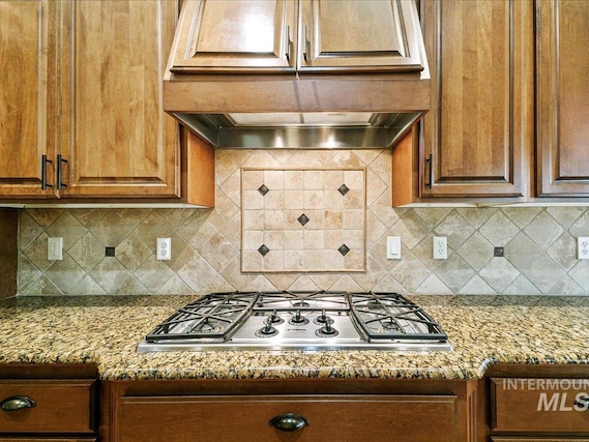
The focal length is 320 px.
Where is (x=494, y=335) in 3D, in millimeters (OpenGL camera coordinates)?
(665, -383, -1055)

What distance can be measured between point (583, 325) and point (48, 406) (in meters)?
1.80

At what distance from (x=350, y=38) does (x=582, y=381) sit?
128 cm

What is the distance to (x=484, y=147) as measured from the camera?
123cm

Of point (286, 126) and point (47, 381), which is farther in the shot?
point (286, 126)

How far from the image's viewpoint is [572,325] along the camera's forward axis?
115 centimetres

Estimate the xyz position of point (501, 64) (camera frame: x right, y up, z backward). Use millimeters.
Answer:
(804, 606, -1230)

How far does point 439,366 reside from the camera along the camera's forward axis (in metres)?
0.88

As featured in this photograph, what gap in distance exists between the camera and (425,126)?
1.25 meters

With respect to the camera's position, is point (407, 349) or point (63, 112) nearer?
point (407, 349)

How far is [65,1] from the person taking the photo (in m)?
1.25

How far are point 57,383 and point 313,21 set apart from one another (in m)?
1.40

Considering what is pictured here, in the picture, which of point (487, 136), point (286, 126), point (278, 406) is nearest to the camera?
point (278, 406)

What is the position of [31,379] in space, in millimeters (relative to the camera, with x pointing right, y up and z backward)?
(-783, -472, -965)

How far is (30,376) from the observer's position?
38.1 inches

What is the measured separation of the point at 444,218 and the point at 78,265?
1886mm

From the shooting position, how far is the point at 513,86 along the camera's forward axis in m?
1.23

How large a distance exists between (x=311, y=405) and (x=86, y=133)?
4.15 ft

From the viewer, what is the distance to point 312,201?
1.64 m

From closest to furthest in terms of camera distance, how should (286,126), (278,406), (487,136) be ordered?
(278,406) < (487,136) < (286,126)

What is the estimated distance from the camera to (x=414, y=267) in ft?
5.33

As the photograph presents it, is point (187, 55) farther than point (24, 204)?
No

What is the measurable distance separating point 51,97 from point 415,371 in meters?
1.60
